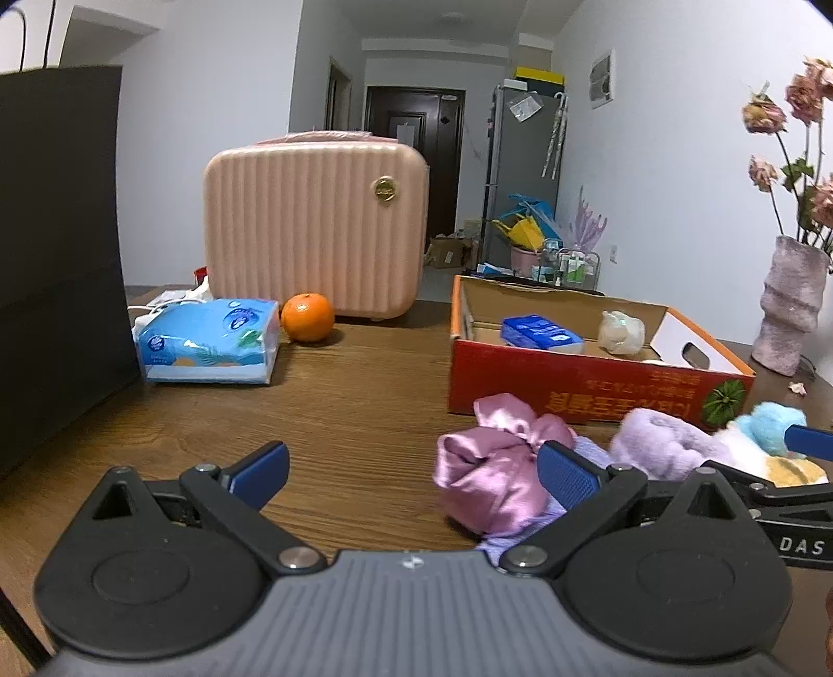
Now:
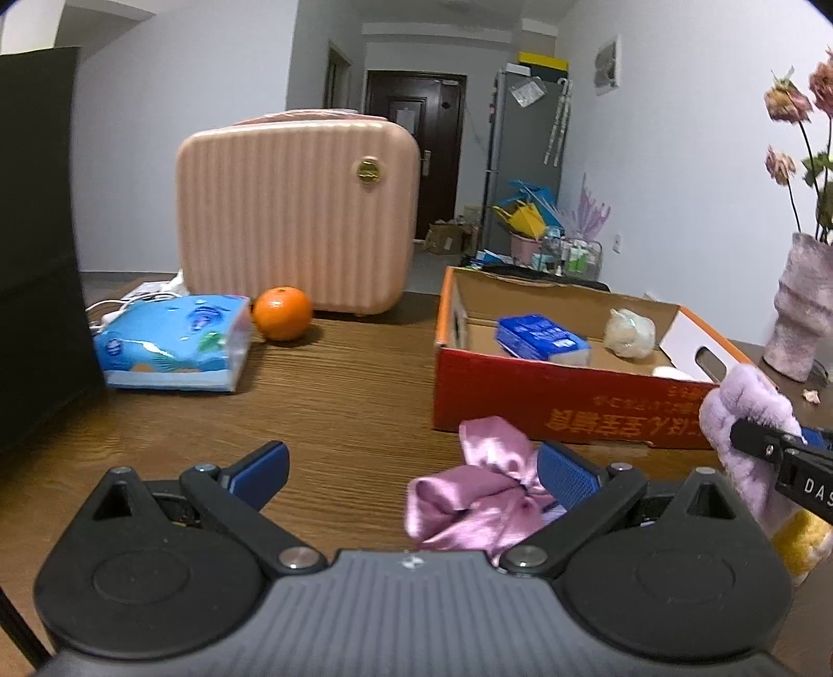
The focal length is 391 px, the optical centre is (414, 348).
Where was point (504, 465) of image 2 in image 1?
[513, 428]
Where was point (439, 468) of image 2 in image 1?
hidden
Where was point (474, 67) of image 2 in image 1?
[471, 82]
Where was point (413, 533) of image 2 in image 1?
[441, 480]
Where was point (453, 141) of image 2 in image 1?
[452, 156]
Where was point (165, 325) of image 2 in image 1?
[204, 324]
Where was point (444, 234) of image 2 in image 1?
[445, 248]
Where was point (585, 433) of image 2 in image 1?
[581, 413]
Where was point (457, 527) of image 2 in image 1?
[477, 472]
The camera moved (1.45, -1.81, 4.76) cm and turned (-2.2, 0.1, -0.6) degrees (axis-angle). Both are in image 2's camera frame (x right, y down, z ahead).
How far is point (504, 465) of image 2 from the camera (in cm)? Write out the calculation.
Match in image 1: (513, 428)
Lens distortion: small
Corrected for the turn = (513, 428) rotated by (2.2, -0.1, 0.6) degrees = (511, 413)
Disparity in y = 413 - 465 = -52 px
Pixels from centre = 413 - 348 = 65 px
Depth = (focal length * move down - pixels from centre * move ahead) / disparity = (391 * (-1.81) - 65 * 4.76) / (-52) = (-707.71 - 309.4) / (-52) = -1017.11 / (-52) = 19.6 cm
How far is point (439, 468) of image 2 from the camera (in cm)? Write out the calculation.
Match in image 1: hidden, so can't triangulate
Depth by eye: about 26.0 cm
